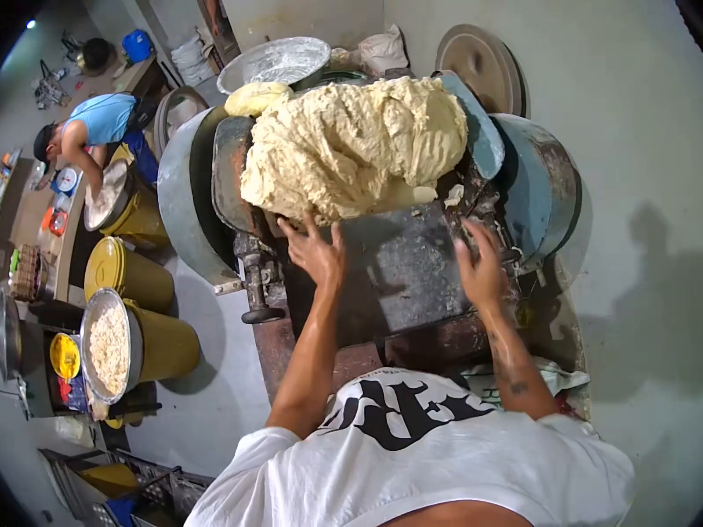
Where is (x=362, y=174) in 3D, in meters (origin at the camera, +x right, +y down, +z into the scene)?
(0.020, -0.177, 0.516)

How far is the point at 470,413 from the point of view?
0.779 ft

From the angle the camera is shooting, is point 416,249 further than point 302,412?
Yes

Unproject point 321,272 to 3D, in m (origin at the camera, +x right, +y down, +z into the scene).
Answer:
(-0.055, 0.016, 0.496)

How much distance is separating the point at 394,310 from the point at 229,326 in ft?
3.323

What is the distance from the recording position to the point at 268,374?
64.1 centimetres

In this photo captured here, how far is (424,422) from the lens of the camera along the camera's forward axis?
242 millimetres

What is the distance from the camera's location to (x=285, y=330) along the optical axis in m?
0.681

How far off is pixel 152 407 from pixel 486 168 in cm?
245.6

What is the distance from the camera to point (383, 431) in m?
0.229

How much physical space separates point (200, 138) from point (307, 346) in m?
0.587

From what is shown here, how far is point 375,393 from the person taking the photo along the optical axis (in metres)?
0.304

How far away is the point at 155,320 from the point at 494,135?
62.23 inches

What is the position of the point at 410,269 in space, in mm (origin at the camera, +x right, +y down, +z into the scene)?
(233, 24, 1057)

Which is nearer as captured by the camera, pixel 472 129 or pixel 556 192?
pixel 556 192

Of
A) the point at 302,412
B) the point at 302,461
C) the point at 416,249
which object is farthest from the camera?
the point at 416,249

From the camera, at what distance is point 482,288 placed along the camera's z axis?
38.7 cm

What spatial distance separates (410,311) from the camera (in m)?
1.032

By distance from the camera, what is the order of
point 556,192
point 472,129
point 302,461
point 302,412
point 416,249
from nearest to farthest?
point 302,461, point 302,412, point 556,192, point 472,129, point 416,249

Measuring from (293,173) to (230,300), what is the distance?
1.263 meters

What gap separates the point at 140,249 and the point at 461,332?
2.141 m

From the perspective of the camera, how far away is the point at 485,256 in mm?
394
